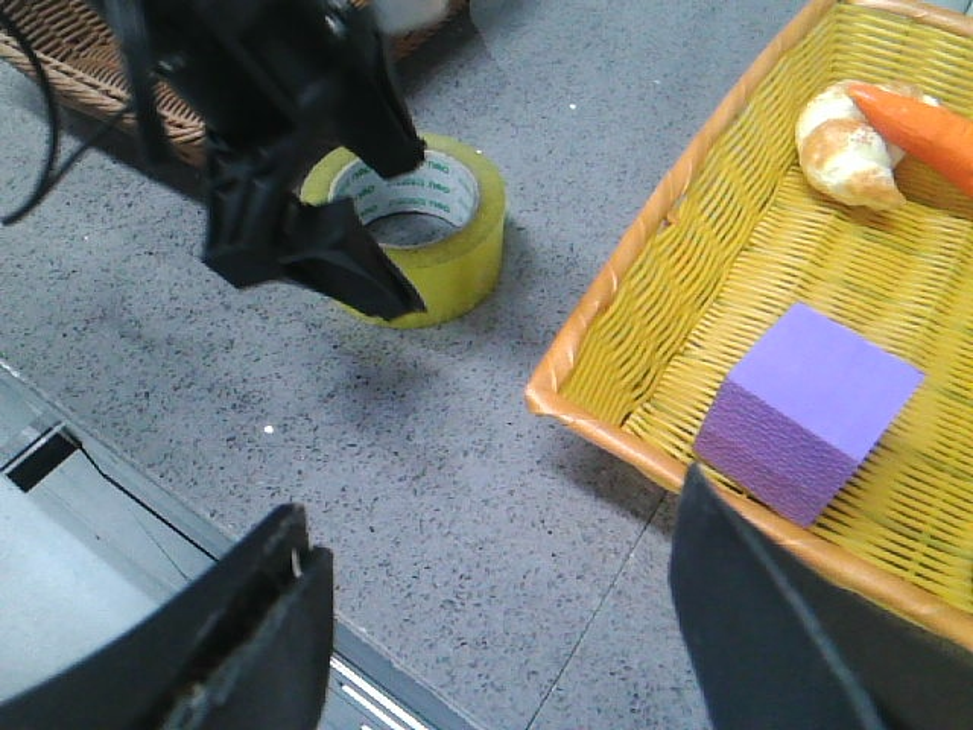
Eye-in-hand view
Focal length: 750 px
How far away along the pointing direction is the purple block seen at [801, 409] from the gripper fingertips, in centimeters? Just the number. 17.6
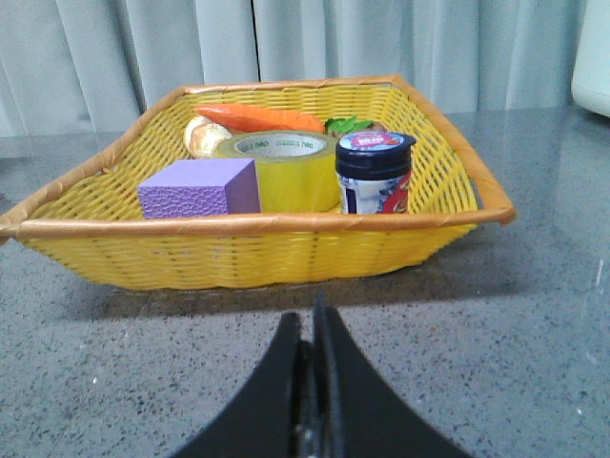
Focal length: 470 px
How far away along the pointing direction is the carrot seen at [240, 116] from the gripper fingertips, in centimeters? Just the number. 40.8
